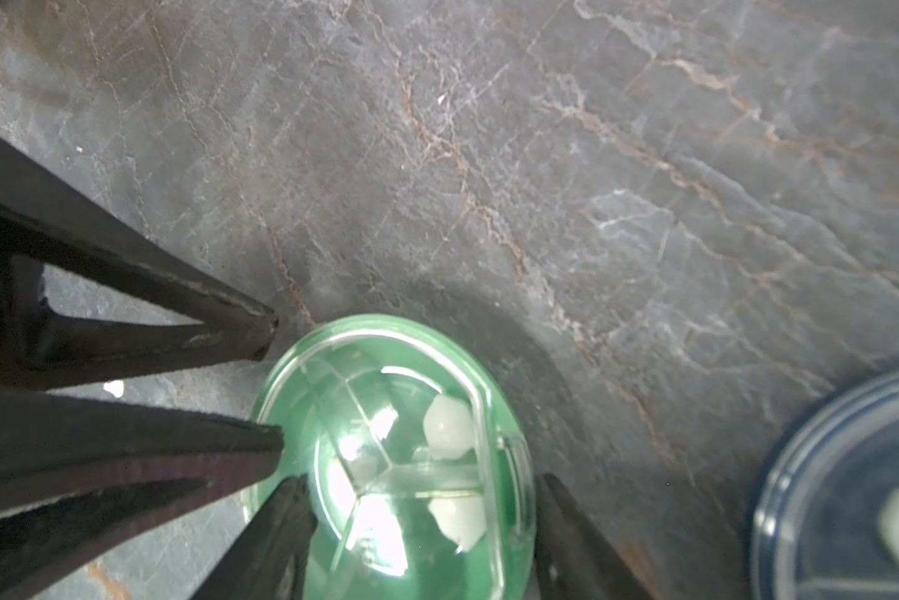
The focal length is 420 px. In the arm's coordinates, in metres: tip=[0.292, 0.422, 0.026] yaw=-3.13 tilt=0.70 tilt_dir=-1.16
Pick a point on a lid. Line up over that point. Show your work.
Lid: at (403, 436)
Going straight down, the gripper lands at: (433, 482)
Gap right in the image ≈ -0.008 m
Gap up in the image ≈ 0.009 m
Image right, in the arm's axes = (cos(yaw), sin(yaw)) = (cos(-3.13), sin(-3.13)) = (-1.000, -0.012)
Image up, in the arm's axes = (-sin(yaw), cos(yaw)) = (0.012, -1.000)
Move = gap right × image right + gap up × image up = -0.008 × (-1.000, -0.012) + 0.009 × (0.012, -1.000) = (0.008, -0.009) m
Target = tip + move = (0.292, 0.422) + (0.008, -0.009) = (0.300, 0.413) m
Length of the move = √(0.008² + (-0.009)²) = 0.012 m
Already lined up (within 0.02 m)? 0.012 < 0.02, so yes
